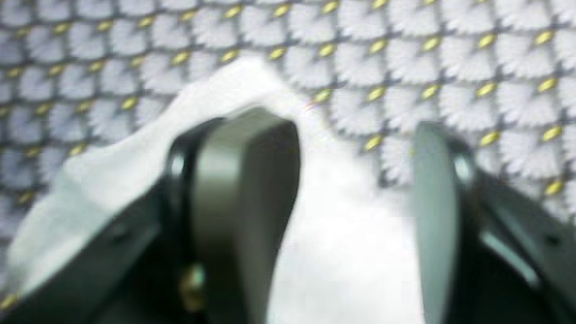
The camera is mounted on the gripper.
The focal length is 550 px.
Operator: How far does the point at <177, 269> lie from the point of view of this shot? Roughly is fine. Say it as you would aloud.
Robot: eighty-five millimetres
Operator: Range to the point at <378, 63>? Roughly is fine. Say it as you would aloud.
Robot: two hundred seventy-six millimetres
Operator: Need to know if the point at <201, 103> is further from the camera than the point at <11, 30>.
Robot: no
Operator: What distance is the point at <13, 124> from the camera at? Roughly is fine. Say it as you would aloud.
Robot: three hundred twenty-nine millimetres
Operator: I'm wondering how far the point at <177, 269> is from the point at <11, 30>. Roughly is fine. Say it as you would aloud.
Robot: three hundred nineteen millimetres
Operator: For this image, determine the depth of the point at <253, 56>. Roughly is fine. Say it as you would aloud.
Robot: two hundred ninety-nine millimetres
